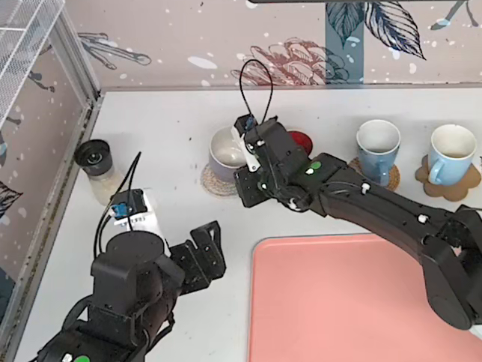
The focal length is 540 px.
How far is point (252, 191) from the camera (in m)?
0.91
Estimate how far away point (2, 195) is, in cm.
95.8
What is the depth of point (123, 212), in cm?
62.9
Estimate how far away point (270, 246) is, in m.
0.97
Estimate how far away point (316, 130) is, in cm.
117.0
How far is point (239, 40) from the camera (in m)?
1.19
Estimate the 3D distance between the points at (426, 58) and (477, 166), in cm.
28.4
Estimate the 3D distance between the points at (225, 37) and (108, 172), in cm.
38.5
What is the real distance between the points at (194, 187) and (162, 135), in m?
0.15
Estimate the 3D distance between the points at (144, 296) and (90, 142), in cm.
51.0
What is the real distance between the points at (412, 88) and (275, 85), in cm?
32.0
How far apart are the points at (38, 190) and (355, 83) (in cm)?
71.1
